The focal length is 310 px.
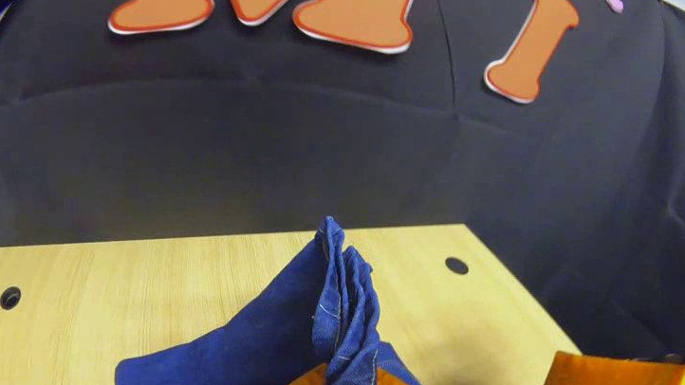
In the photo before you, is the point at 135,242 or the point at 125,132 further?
the point at 135,242

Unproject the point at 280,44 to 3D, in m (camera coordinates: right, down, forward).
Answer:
(-0.076, -0.211, 0.330)

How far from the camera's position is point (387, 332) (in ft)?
1.449

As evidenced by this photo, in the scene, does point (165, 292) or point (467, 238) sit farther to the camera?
point (467, 238)

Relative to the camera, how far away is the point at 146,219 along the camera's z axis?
40.0cm

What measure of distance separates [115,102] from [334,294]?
0.358 m

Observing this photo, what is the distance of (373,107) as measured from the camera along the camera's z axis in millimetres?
440

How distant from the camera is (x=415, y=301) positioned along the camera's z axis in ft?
1.698

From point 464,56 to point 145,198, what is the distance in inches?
21.03

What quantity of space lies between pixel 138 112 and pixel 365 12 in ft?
1.011

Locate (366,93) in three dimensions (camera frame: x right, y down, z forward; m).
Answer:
(0.033, -0.164, 0.419)

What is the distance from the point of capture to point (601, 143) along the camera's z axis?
0.617 metres

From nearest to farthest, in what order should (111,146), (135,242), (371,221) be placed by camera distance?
(111,146) → (135,242) → (371,221)

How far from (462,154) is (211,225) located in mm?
491

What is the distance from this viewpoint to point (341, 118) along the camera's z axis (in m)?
0.436

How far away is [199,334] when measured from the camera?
329mm

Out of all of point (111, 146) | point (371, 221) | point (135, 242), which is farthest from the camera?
point (371, 221)

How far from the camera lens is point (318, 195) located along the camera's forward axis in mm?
524

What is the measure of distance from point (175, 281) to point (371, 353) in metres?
0.399

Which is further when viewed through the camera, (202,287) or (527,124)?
(527,124)

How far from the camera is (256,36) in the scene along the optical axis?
312 millimetres

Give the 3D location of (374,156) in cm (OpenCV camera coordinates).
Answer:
(5.3, -6.9, 51.0)

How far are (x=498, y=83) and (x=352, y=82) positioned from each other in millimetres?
270
